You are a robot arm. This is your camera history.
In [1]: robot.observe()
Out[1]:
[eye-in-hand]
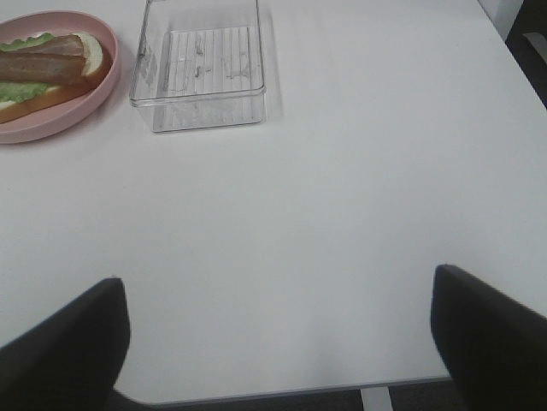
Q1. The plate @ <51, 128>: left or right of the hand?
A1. Left

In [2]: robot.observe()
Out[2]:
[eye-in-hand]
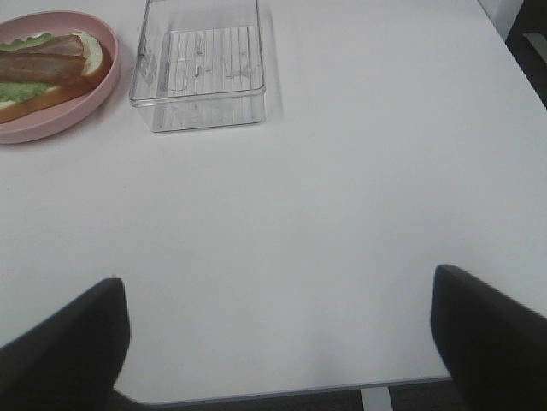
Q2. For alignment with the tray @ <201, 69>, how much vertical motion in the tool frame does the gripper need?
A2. Up: 25mm

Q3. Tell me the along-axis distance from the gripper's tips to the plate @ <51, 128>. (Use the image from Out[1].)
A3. ~335mm

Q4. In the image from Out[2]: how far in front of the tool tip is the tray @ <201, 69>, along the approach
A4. ~419mm

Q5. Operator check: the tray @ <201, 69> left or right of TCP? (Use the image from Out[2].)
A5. Left

